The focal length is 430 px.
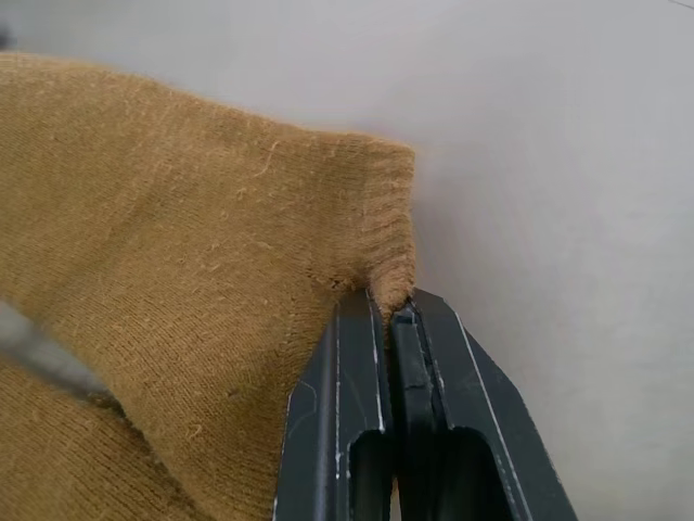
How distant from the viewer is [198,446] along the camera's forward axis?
0.08m

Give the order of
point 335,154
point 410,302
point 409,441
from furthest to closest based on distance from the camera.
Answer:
1. point 335,154
2. point 410,302
3. point 409,441

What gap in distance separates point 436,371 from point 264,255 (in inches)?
2.14

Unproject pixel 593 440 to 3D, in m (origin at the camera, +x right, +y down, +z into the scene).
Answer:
(0.055, 0.039, 0.092)

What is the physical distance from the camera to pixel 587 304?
107mm

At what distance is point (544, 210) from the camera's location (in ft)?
0.39

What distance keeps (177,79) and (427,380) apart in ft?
0.38

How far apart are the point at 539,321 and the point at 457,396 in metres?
0.06

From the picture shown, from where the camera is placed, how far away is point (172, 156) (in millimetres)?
119

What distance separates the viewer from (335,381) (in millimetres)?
63

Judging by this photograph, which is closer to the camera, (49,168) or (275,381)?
(275,381)

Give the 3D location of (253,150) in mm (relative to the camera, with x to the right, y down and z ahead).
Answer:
(-24, -29, 115)

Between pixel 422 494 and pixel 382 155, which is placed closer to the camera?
pixel 422 494

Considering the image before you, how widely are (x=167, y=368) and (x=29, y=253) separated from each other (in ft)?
0.19

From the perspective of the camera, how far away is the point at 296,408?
0.06 metres

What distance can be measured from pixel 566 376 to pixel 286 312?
66 mm

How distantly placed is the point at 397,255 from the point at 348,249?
0.01 meters

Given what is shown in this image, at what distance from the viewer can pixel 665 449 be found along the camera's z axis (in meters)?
0.09

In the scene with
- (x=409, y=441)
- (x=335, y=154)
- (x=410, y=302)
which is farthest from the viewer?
(x=335, y=154)

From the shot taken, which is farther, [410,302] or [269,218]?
[269,218]

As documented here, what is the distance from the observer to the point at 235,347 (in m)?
0.09

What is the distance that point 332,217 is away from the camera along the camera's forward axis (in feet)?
0.33

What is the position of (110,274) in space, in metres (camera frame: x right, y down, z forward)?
(-0.058, 0.004, 0.107)
